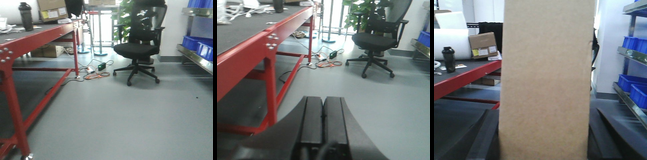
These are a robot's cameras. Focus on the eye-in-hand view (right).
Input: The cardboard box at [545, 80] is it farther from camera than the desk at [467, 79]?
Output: no
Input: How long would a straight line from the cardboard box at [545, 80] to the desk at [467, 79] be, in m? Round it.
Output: 1.46 m
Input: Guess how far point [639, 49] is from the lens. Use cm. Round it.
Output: 174 cm
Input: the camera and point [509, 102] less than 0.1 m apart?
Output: yes
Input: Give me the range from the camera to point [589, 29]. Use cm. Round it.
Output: 8 cm
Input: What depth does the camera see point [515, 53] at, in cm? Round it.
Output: 8 cm
